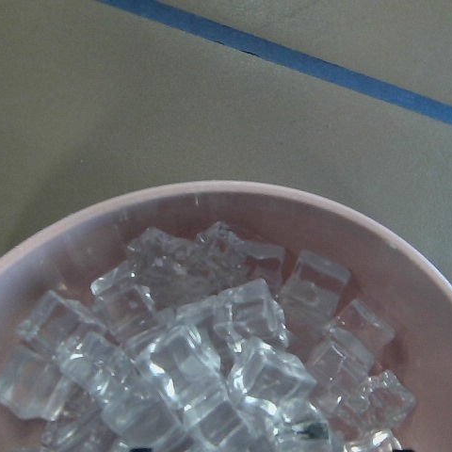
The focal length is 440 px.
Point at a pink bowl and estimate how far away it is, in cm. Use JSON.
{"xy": [442, 357], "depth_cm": 16.4}
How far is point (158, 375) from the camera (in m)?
0.162
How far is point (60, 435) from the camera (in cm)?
18.0
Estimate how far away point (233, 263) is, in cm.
18.5
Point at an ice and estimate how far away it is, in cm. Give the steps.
Location: (29, 385)
Endpoints: (3, 369), (61, 407)
Size in pixels = sqrt((61 - 3)**2 + (407 - 369)**2) = 69 px
Real size ~ 2.8 cm
Depth = focal length * real size / size in pixels = 440 * 2.8 / 69 = 17.9 cm
